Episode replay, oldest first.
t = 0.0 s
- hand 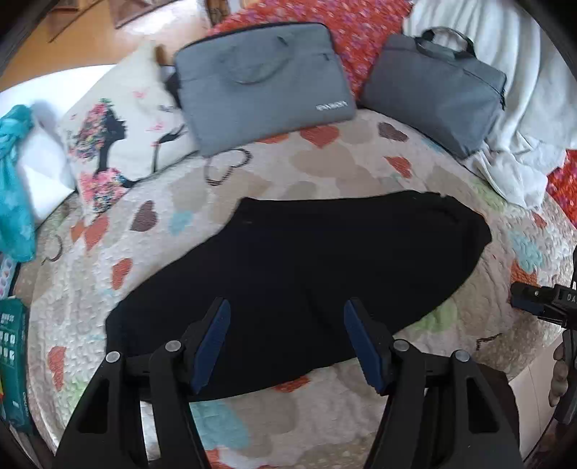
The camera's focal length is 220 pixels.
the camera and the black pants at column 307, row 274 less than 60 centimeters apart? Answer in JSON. {"answer": true}
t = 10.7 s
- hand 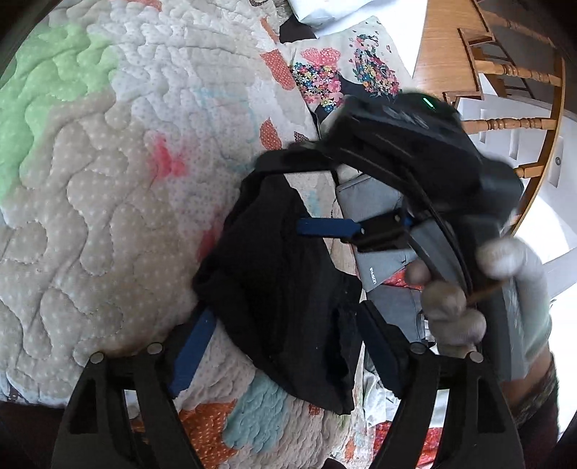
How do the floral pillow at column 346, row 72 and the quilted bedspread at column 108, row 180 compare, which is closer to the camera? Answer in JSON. {"answer": "quilted bedspread"}
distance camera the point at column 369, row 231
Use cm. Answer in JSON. {"answer_cm": 18.8}
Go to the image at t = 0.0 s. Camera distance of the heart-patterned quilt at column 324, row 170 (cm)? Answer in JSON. {"answer_cm": 36.9}
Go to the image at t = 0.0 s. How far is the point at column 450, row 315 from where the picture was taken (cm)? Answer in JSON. {"answer_cm": 20.1}
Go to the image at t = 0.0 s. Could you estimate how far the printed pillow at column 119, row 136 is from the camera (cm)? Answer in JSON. {"answer_cm": 34.8}
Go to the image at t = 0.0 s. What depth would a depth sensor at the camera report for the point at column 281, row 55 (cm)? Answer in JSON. {"answer_cm": 36.8}
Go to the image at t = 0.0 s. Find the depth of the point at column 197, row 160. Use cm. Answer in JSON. {"answer_cm": 45.4}
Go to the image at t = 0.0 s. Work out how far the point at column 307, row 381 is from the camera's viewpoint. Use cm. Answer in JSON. {"answer_cm": 19.2}
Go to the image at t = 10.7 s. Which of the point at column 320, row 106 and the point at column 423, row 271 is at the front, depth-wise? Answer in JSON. {"answer": "point at column 423, row 271"}
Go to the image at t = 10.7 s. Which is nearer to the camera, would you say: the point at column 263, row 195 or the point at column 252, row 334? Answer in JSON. {"answer": "point at column 252, row 334"}
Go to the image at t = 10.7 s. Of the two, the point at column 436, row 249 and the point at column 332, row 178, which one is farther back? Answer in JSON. {"answer": "point at column 332, row 178"}
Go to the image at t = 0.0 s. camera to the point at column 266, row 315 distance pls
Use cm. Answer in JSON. {"answer_cm": 23.1}
